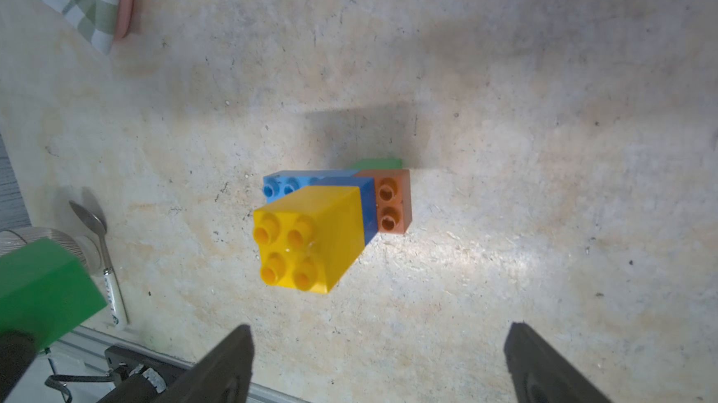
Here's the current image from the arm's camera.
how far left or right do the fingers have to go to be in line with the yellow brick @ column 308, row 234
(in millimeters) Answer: Left by 30 millimetres
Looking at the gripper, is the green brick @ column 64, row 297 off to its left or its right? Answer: Left
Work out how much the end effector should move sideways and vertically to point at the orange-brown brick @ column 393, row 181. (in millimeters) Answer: Right by 4 millimetres; up by 15 millimetres
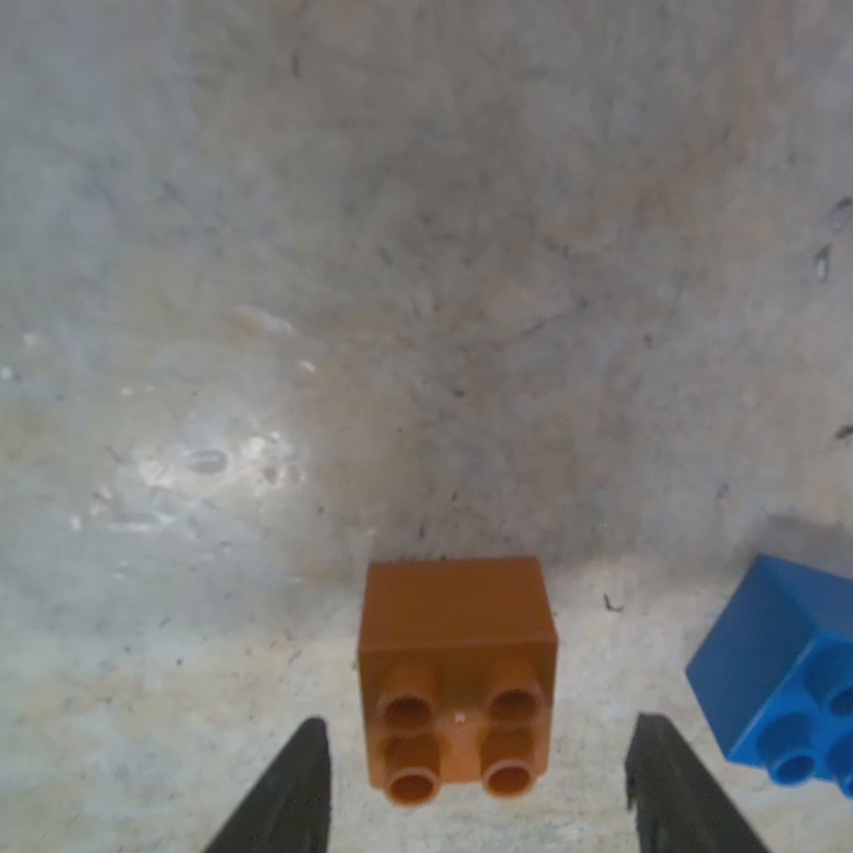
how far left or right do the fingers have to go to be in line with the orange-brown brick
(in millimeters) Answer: Left by 6 millimetres
